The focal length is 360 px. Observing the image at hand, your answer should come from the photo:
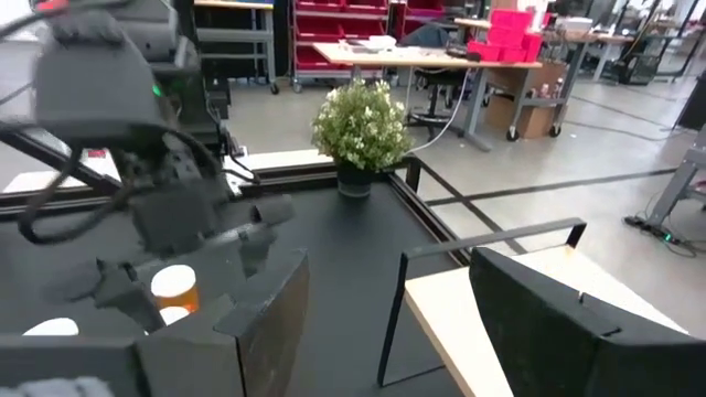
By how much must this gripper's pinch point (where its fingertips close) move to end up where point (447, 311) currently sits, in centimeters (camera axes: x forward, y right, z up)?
(17.2, 6.3, -6.9)

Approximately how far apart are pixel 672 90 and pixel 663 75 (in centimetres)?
33.8

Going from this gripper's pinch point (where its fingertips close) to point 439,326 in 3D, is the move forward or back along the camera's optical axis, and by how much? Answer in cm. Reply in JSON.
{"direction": "forward", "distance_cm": 15.9}

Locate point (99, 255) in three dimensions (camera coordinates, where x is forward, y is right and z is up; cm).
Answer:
(51.7, -37.2, -8.0)

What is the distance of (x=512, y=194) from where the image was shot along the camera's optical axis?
2.540m

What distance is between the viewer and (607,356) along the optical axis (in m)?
0.055

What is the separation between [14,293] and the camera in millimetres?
449

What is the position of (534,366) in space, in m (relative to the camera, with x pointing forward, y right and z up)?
(0.074, 0.038, -0.035)

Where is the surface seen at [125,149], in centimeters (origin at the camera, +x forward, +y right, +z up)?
(23.5, -15.2, 3.4)

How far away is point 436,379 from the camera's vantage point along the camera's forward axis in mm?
389

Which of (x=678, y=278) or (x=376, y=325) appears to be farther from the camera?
(x=678, y=278)

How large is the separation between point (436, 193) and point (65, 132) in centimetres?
240.9

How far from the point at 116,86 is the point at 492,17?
3161mm

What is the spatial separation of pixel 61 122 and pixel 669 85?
7.507m

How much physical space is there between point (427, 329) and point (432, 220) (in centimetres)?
37.2

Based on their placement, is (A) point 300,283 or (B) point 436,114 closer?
(A) point 300,283

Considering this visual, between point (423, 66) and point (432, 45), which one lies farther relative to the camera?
point (432, 45)

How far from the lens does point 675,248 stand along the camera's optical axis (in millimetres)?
2100

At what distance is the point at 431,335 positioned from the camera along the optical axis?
26.7 centimetres

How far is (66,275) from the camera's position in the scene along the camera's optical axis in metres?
0.233

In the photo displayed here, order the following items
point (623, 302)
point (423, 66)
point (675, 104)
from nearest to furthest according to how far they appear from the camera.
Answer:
point (623, 302), point (423, 66), point (675, 104)

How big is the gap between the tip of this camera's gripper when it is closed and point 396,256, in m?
0.466

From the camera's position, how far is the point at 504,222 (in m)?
2.221

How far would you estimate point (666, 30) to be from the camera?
483.0 cm

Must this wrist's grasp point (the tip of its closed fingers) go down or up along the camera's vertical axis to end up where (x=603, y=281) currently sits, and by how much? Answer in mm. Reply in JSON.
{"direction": "down", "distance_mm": 56}

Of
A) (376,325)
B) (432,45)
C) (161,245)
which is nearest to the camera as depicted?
(161,245)

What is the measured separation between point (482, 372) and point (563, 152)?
11.861 feet
